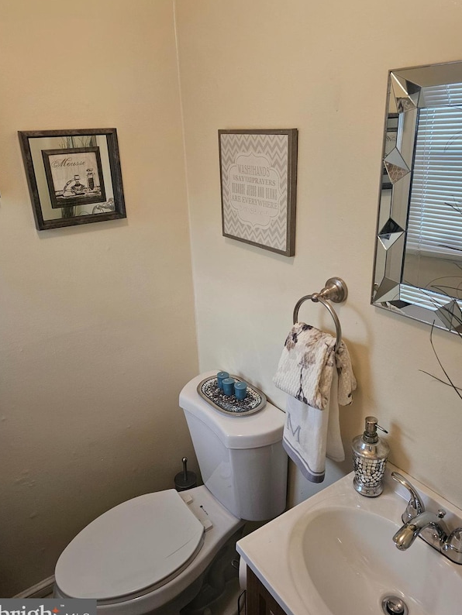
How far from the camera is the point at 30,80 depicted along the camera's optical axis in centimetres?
128

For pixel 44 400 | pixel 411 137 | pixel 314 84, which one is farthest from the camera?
pixel 44 400

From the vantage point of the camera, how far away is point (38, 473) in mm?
1631

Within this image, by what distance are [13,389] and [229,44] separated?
4.05 ft

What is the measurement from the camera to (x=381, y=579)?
3.49ft

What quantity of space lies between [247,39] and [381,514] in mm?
1241

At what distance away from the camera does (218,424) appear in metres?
1.43

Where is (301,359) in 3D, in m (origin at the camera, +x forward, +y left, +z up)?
(1.15, -0.18, -0.13)

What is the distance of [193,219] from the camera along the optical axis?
5.51 feet

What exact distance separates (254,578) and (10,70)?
1421 mm

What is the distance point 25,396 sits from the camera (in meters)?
1.52

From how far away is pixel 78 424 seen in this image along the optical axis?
5.49 ft

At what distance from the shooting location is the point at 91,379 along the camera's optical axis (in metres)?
1.65

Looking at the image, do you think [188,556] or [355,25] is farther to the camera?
[188,556]

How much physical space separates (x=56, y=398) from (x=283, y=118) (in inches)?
45.7

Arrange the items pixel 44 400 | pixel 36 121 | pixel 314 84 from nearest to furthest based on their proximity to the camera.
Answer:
pixel 314 84 → pixel 36 121 → pixel 44 400

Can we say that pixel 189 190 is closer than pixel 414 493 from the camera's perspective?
No

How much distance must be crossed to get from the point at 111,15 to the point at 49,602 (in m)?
1.72

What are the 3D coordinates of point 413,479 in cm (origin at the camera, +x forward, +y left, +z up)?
(108, -43, -40)

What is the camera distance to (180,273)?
174 centimetres

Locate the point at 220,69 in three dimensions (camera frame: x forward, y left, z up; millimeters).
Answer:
(1344, 30, 697)

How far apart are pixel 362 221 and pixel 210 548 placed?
1110 millimetres

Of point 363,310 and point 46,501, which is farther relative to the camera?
point 46,501
